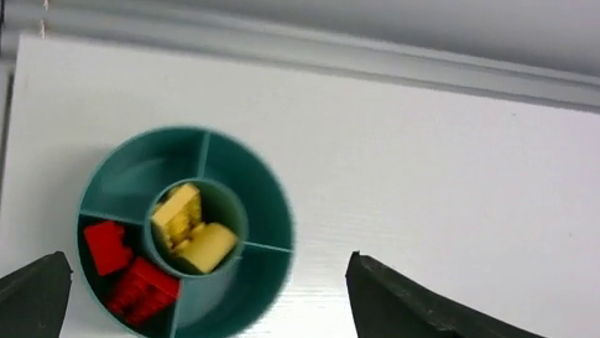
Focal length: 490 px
**How far should the hand move laterally to line up with the red lego @ (113,255)?**
66 mm to the left

**If we only count the gripper's forward direction, how far is the red lego @ (113,255) from the fingertips?**
93 mm

